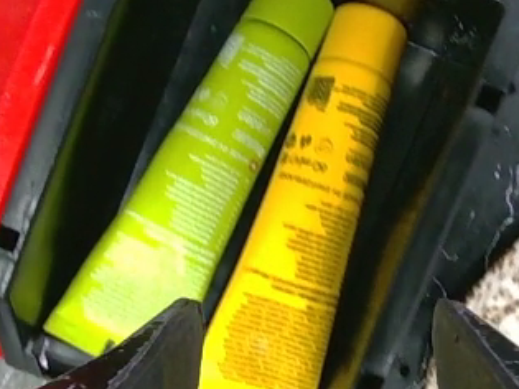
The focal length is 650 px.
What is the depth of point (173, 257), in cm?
22.0
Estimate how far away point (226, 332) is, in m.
0.220
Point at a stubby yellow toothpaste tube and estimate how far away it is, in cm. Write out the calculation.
Position in the image: (272, 322)
Opposite edges: (262, 199), (357, 223)
Size in the image = sqrt((357 - 262)^2 + (223 - 199)^2) = 98 px
Actual size: about 3.4 cm
Distance = focal length * actual size / size in the image = 650 * 3.4 / 98 = 22.6 cm
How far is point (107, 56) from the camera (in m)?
0.186
